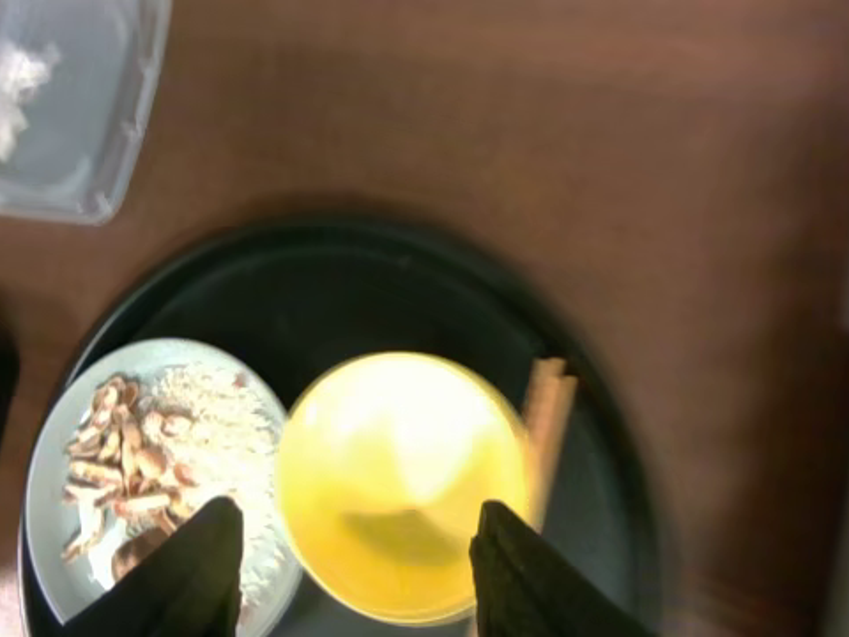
> Is the yellow bowl located at 386,469 beyond where the jaws end up after a 37cm advance along their pointing direction? (Y/N)
N
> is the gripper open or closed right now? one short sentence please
the gripper is open, with its two fingers well apart.
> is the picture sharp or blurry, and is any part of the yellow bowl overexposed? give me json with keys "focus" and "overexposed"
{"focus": "blurry", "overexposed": true}
> sideways offset the yellow bowl located at 386,469 vs gripper
Report lengths in cm.
right by 1.6cm
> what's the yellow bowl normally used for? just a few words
holding food or soup
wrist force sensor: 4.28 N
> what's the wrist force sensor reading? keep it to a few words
4.28 N
